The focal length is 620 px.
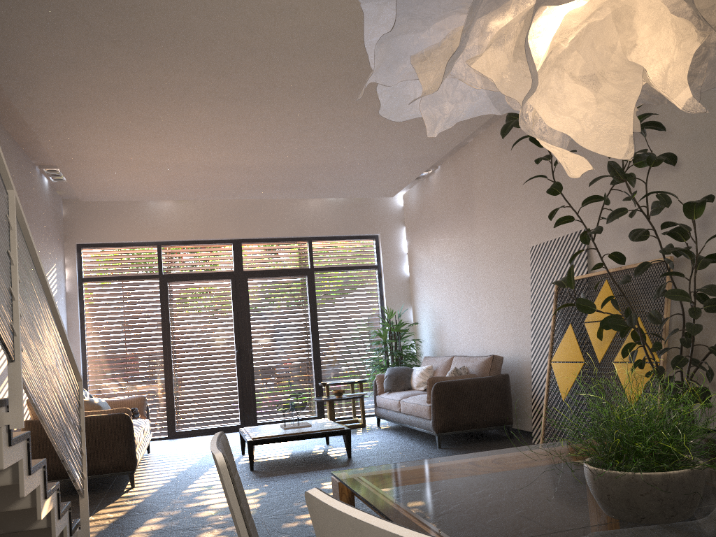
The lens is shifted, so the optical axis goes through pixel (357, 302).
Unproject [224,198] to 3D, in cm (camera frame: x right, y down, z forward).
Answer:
(-195, -152, 900)

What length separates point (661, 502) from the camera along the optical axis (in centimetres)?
122

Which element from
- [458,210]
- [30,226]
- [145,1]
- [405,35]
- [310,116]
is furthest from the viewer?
[458,210]

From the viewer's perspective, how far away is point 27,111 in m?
5.48

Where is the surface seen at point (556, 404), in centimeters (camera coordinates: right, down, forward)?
(181, 93, 565)

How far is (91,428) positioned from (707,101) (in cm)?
556

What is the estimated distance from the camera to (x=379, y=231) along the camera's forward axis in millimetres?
10022

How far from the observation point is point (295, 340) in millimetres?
9683

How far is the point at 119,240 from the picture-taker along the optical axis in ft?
29.4

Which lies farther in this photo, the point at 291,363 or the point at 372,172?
the point at 291,363

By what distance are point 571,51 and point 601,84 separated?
0.09 metres

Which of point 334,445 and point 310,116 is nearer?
point 310,116

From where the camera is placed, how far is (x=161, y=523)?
4319mm

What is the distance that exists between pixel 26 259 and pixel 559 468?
240 centimetres

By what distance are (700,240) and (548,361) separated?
191 centimetres

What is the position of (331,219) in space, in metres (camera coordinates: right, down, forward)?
(-0.42, -1.31, 9.83)

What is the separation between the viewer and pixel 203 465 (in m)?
6.55

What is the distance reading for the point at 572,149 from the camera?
18.7 ft

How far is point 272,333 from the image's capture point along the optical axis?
9.60 metres

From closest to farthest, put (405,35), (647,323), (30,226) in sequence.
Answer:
(405,35) < (647,323) < (30,226)

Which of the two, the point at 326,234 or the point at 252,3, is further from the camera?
the point at 326,234

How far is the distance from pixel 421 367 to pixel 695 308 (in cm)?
462

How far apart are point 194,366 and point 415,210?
413cm
